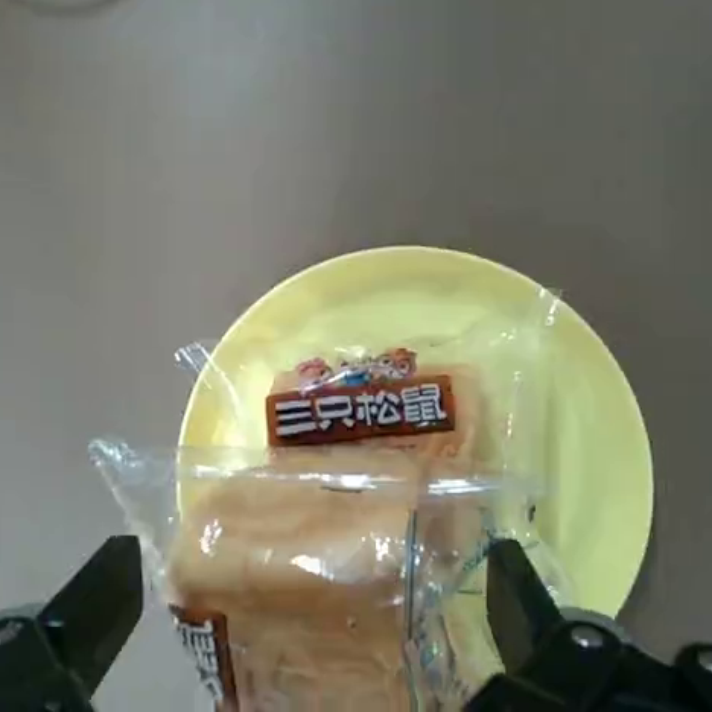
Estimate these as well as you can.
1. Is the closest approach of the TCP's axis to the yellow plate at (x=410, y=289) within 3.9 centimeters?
no
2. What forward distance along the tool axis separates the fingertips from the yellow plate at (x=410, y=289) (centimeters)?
approx. 9.1 centimeters
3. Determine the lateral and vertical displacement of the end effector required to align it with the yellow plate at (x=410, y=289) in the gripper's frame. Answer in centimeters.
3.1 centimeters to the right and 6.6 centimeters up
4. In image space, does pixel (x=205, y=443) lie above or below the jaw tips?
above
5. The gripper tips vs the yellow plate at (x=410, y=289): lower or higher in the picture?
lower
